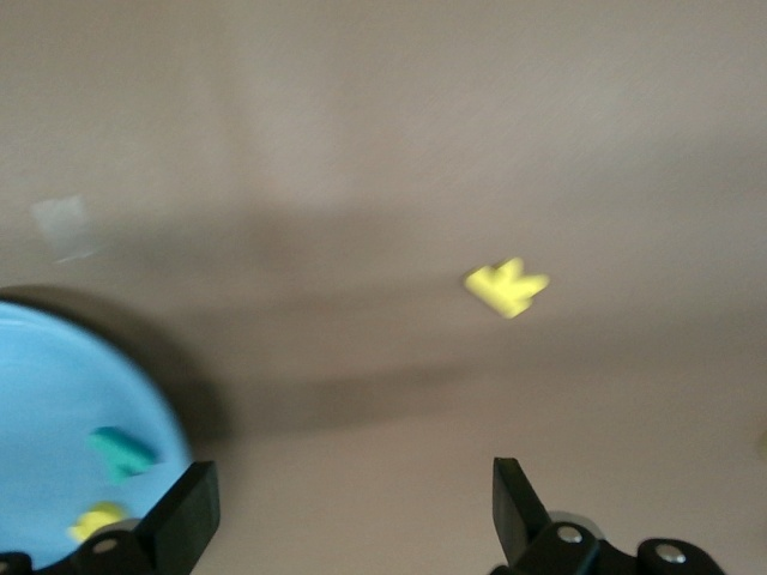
After a 14 centimeters push forward along its pointing axis, is the end effector still shy of the blue plate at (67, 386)? -> No
Across and up/down, how far is the blue plate from where the TCP is pointing? -> Along its own axes, the gripper should go toward the blue plate by 15.9 centimeters to the left and 0.6 centimeters up.
